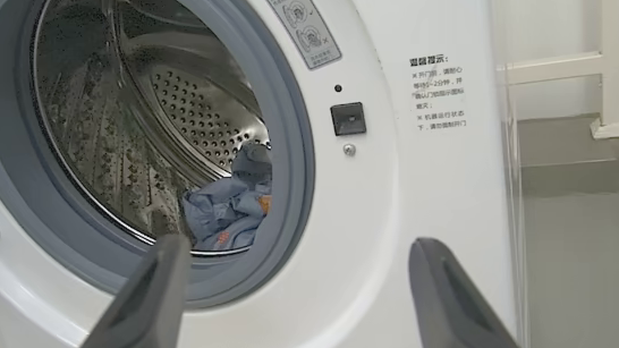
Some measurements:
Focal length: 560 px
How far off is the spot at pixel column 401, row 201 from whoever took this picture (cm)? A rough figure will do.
35 cm

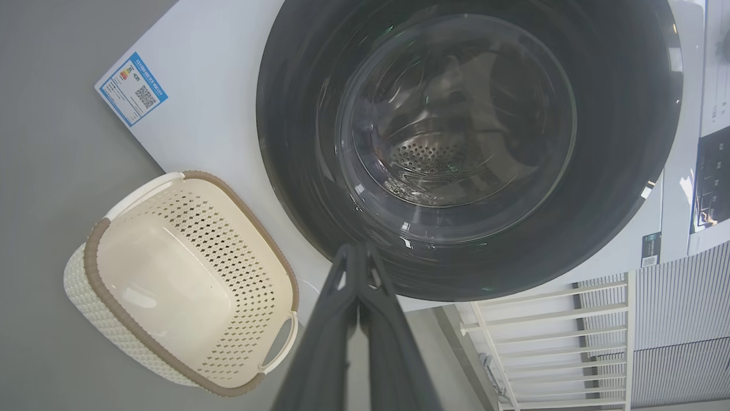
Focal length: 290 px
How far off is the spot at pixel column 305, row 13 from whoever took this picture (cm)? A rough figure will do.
27 cm

